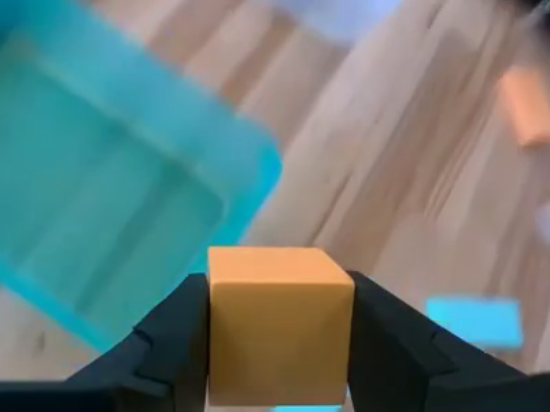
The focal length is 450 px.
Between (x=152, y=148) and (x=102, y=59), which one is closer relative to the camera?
(x=102, y=59)

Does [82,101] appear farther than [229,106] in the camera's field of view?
No

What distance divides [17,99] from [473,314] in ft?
1.019

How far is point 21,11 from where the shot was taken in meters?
0.233

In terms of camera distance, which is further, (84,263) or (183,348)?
(84,263)

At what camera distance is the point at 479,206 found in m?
0.343

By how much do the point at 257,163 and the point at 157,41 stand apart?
12.5cm

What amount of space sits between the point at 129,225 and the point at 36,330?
0.244 ft

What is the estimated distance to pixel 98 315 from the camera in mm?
229

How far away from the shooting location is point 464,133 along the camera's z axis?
0.361 m

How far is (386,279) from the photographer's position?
0.297 metres

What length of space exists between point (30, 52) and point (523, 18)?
0.420m

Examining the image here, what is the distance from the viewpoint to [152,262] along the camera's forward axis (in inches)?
9.78

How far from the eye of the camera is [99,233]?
243 millimetres

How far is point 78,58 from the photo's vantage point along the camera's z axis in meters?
0.245

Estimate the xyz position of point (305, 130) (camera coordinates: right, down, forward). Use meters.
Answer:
(0.020, -0.052, 0.312)

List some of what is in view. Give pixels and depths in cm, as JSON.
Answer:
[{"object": "small orange cube", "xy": [279, 322], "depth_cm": 8.9}]

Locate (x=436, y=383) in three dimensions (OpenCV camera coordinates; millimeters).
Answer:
(22, 25, 63)
